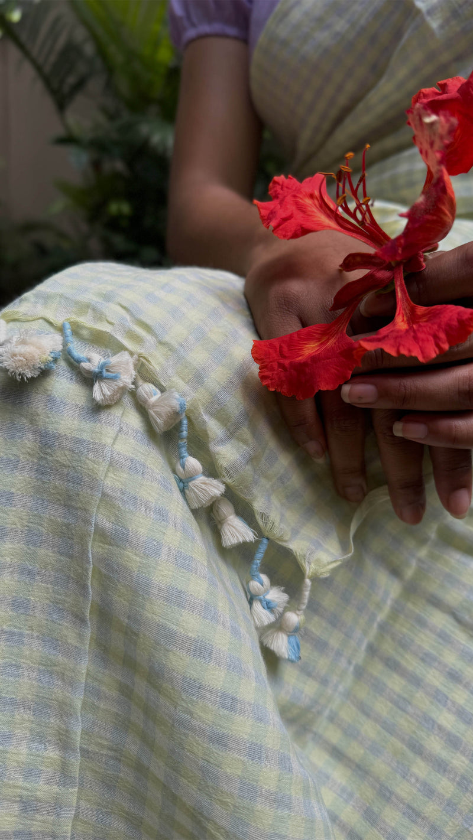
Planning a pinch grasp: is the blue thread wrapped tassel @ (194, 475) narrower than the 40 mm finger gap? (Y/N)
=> Y
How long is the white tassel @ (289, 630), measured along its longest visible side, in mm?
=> 41 mm
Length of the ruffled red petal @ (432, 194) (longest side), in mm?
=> 60 mm
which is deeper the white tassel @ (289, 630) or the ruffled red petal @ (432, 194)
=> The white tassel
